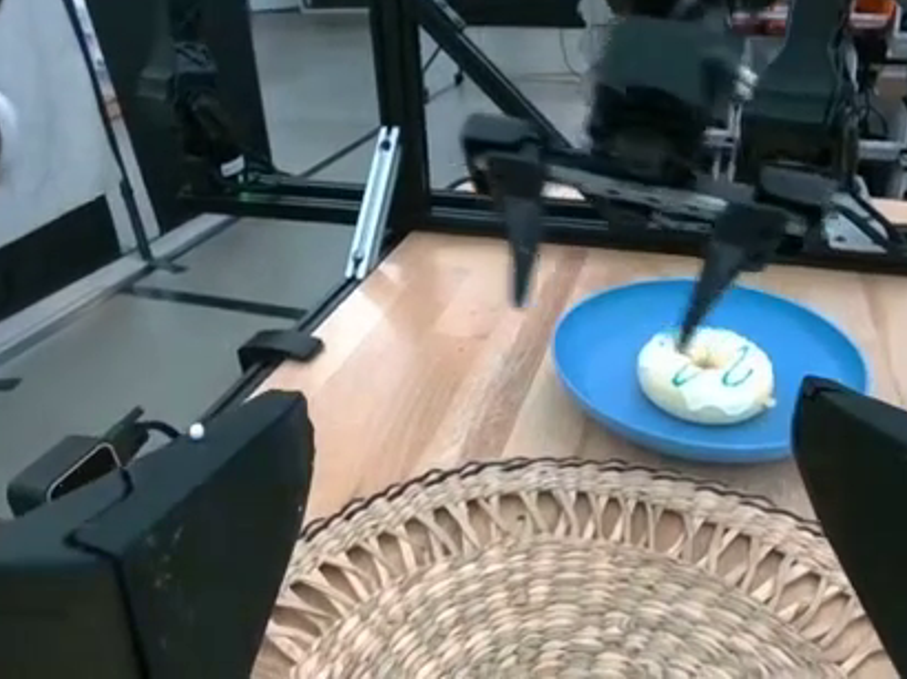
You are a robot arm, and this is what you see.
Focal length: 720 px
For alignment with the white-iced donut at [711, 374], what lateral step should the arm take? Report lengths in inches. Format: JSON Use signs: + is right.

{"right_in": 4.7}

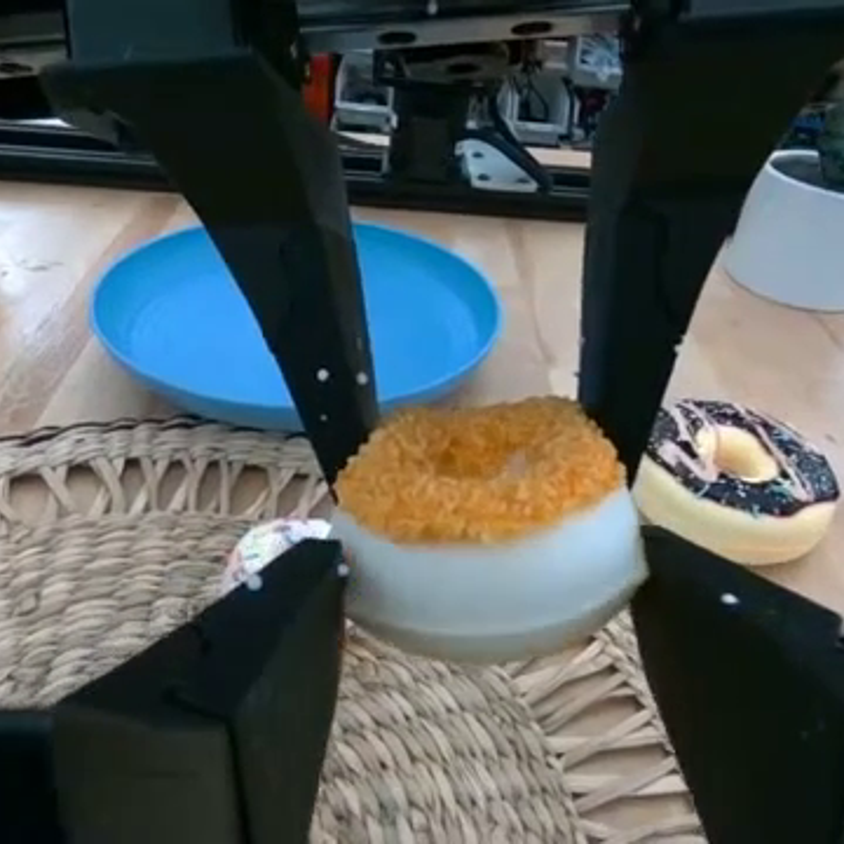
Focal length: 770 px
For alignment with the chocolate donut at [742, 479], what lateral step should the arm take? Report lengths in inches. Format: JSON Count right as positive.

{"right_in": 4.3}

